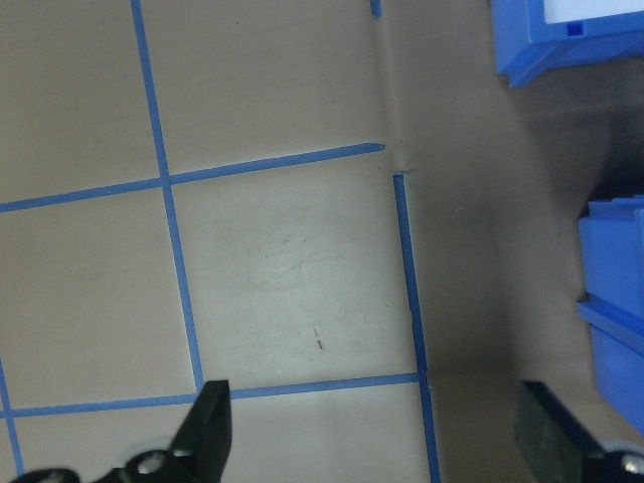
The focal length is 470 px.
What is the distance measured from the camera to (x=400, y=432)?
1.604 feet

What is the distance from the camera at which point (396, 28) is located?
1.474 ft

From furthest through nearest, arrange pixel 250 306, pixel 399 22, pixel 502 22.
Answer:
pixel 250 306 > pixel 399 22 > pixel 502 22

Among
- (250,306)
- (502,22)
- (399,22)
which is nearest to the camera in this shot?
(502,22)

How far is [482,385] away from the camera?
47.3 cm

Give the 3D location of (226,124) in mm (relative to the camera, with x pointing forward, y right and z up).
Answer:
(480, -102, 121)

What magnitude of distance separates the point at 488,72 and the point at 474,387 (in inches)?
12.26

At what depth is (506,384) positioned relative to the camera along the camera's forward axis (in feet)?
1.542

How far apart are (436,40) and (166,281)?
0.370 m

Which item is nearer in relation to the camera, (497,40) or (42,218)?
(497,40)

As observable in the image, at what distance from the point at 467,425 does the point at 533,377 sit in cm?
8.3

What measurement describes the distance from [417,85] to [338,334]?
26.3cm

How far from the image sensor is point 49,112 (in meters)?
0.503

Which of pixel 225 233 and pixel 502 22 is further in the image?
pixel 225 233

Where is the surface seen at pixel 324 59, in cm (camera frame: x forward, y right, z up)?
(46.1, -0.2, 18.0)

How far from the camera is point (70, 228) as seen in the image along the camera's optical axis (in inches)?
20.23

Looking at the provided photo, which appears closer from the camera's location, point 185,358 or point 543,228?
point 543,228

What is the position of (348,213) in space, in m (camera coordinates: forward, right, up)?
(0.473, 0.023, 0.029)

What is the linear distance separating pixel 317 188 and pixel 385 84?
0.401ft

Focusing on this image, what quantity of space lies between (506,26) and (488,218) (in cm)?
17.2

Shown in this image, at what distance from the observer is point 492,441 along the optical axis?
0.478 meters

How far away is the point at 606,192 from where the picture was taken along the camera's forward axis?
1.443 feet

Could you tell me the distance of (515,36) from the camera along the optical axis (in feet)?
1.209
